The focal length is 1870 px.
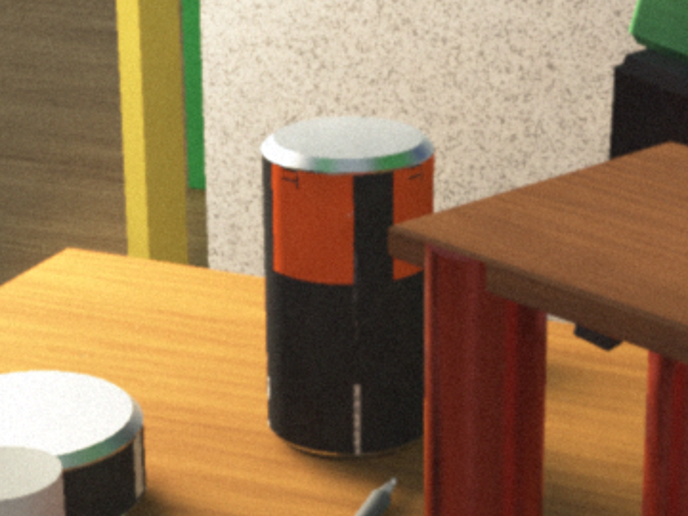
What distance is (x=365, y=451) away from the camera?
2.363 feet

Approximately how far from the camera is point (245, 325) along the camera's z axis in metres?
0.858

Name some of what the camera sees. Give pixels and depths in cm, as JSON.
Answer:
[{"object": "can", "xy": [344, 285], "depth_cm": 69.7}]

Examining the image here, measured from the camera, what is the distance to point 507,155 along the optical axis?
1032 millimetres

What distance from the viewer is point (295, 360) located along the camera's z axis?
0.715m

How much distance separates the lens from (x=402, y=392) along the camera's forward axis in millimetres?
719

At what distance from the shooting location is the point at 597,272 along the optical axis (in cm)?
38.8

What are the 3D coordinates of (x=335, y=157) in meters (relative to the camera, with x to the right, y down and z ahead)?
(-0.003, -0.037, 0.686)

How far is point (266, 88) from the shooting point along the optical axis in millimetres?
1082

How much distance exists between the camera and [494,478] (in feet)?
1.357
